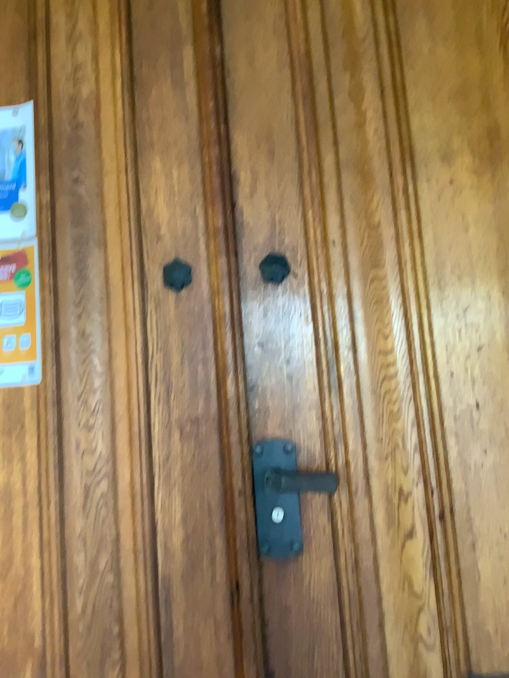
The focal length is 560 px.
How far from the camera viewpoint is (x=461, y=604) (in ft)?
3.39

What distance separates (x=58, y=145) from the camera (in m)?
1.21

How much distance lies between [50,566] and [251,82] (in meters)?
1.07

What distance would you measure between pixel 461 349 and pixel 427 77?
1.87 ft

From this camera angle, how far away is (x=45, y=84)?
122 cm

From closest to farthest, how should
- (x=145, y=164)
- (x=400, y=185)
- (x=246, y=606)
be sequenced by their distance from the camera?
(x=246, y=606) < (x=400, y=185) < (x=145, y=164)

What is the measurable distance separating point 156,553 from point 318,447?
0.38 m

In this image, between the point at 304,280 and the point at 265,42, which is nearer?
the point at 304,280

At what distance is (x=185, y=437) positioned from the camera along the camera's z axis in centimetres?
113

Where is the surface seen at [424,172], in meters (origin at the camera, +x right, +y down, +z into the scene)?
(0.35, -0.32, 1.14)

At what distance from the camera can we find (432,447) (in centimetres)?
106

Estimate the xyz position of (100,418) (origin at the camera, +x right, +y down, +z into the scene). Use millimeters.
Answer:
(-311, 177, 1149)

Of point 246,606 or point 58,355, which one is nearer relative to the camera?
point 246,606

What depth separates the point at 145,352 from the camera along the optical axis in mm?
1152

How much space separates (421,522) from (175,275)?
681 millimetres

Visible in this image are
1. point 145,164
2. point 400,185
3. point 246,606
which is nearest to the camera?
point 246,606

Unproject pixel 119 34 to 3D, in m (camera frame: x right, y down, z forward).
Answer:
(-0.29, -0.65, 1.24)

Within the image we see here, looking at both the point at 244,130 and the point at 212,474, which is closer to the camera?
the point at 212,474

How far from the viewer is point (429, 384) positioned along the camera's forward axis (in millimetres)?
1078

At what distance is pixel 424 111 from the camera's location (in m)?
1.16

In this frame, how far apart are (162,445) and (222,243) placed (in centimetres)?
42

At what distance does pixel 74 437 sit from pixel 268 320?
0.45m

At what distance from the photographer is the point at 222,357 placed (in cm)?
112
